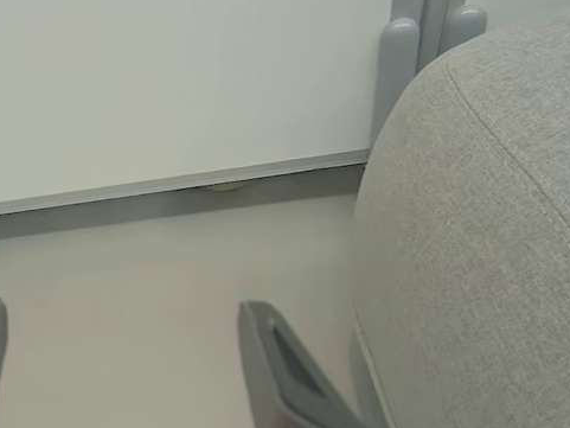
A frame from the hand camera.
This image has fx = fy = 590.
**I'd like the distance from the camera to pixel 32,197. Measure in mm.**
736mm

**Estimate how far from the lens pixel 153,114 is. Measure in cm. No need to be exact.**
70cm

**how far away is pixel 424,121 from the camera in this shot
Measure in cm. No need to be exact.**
41cm

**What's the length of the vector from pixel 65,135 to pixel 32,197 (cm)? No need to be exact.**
11cm

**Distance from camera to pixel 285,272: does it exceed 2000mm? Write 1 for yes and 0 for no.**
0

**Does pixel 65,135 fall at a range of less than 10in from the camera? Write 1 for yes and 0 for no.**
0

